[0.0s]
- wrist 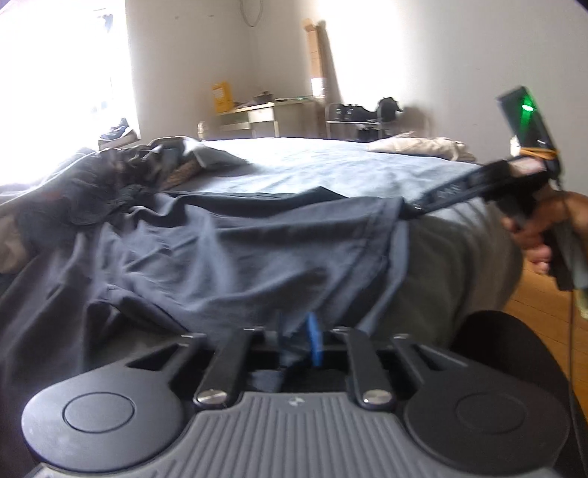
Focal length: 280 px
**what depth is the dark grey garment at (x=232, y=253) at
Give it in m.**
0.26

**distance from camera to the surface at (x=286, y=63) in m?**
2.06

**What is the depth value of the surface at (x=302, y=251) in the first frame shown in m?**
0.25

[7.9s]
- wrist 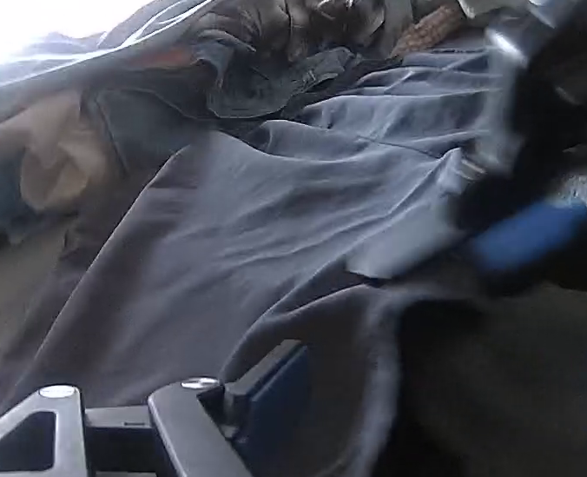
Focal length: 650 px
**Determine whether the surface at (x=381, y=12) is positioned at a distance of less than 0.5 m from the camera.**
no

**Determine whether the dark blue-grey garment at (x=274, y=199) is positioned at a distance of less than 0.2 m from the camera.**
no

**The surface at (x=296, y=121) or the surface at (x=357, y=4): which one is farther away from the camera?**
surface at (x=357, y=4)

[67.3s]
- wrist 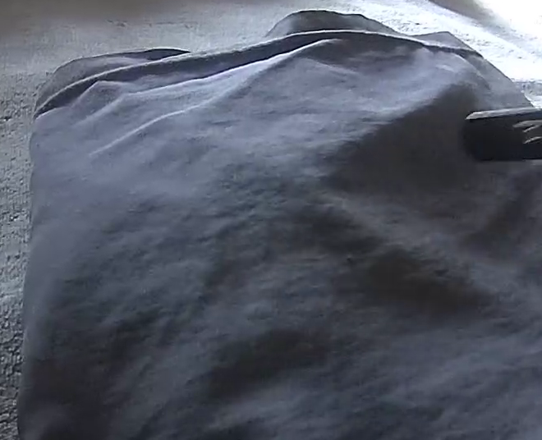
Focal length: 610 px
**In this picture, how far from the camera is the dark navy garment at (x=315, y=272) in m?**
0.19

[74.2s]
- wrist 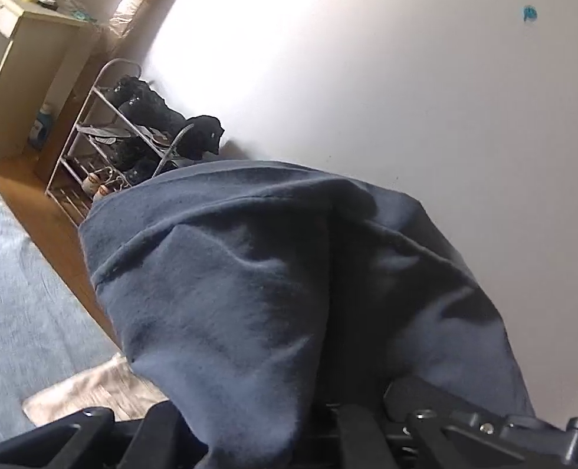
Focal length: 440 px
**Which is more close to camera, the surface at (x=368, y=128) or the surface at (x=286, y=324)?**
surface at (x=286, y=324)

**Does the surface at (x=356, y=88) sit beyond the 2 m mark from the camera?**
no

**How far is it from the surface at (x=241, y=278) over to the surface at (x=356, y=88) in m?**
1.29

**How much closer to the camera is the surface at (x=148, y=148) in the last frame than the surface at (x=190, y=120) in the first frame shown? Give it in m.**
0.76

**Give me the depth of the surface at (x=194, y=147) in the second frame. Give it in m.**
0.52

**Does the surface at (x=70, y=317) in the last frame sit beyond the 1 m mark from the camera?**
no

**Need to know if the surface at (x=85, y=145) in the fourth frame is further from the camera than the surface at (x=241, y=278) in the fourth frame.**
yes

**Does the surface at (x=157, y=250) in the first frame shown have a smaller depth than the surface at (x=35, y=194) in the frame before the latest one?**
no

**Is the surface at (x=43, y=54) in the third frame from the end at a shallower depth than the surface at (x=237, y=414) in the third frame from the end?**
no

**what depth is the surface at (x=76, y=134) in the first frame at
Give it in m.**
2.00

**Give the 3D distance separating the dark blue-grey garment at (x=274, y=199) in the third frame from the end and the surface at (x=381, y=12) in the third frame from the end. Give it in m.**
0.49

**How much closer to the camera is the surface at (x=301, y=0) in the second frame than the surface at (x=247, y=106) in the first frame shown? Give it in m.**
1.20

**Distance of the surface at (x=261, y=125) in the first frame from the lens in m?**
1.96

